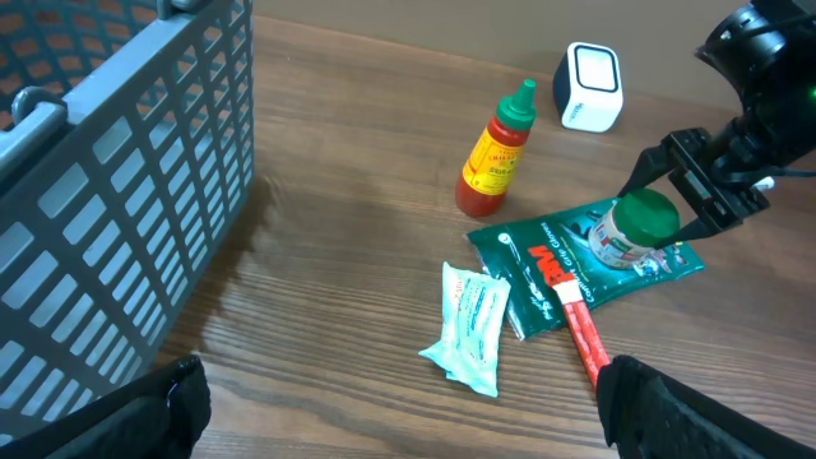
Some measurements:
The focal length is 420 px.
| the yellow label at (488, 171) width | 0.054 m |
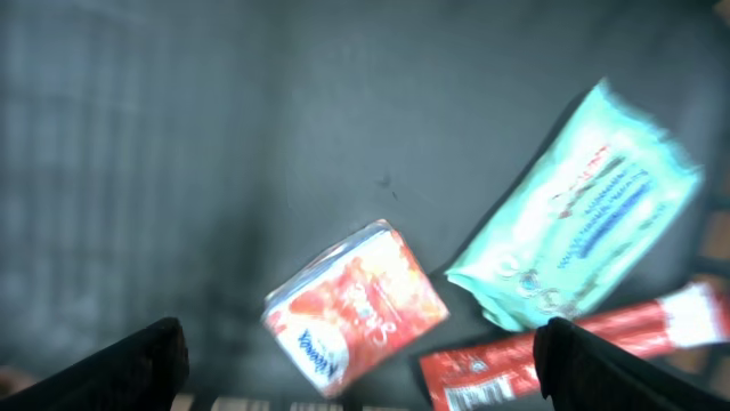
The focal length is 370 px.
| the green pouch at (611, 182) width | 0.073 m |
